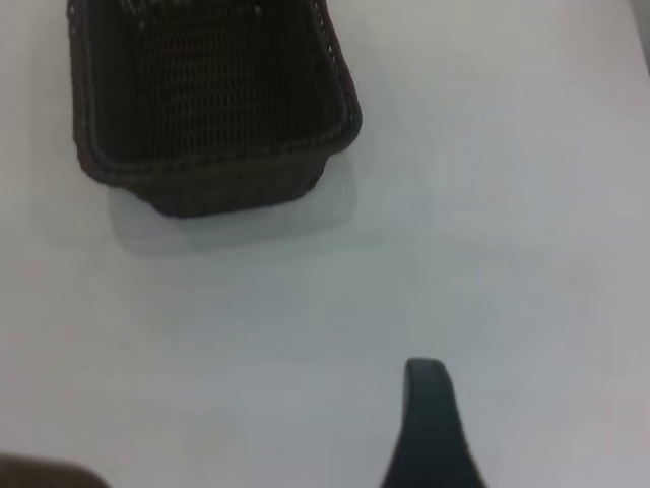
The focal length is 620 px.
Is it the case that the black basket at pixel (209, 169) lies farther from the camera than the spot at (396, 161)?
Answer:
no
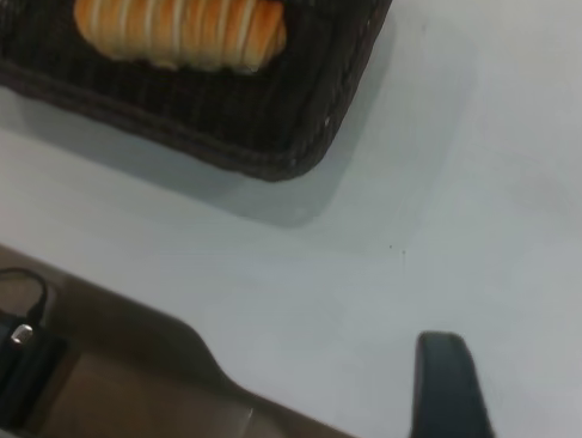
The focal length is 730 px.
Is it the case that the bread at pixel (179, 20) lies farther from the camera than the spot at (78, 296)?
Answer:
no
